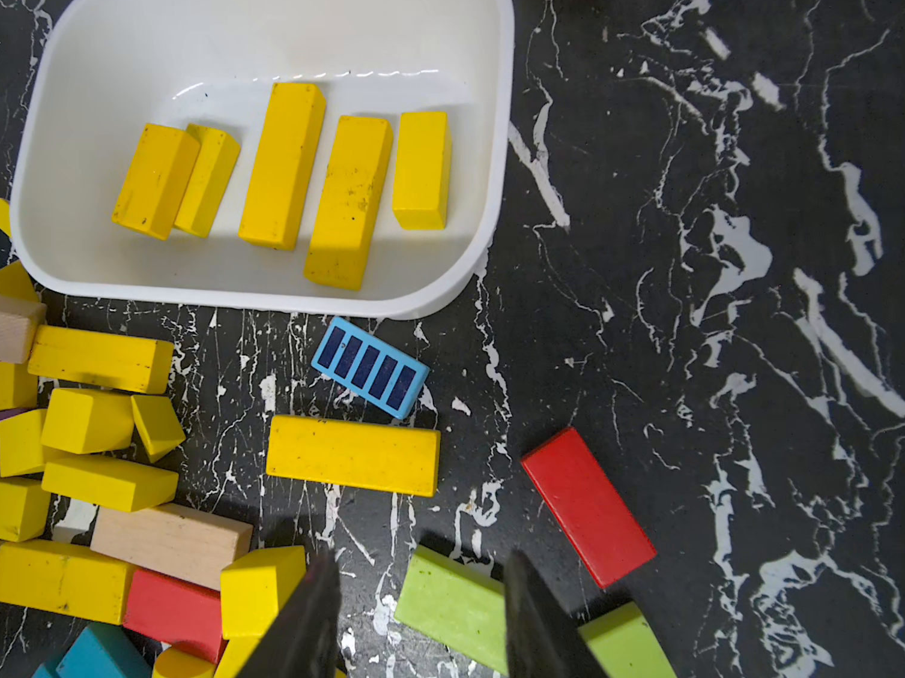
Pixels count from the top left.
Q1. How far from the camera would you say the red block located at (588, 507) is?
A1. 18.3cm.

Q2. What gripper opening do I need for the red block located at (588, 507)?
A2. 2.9cm.

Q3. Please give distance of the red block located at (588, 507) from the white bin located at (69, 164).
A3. 31.7cm.

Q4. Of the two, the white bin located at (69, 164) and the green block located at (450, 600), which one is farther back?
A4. The white bin.

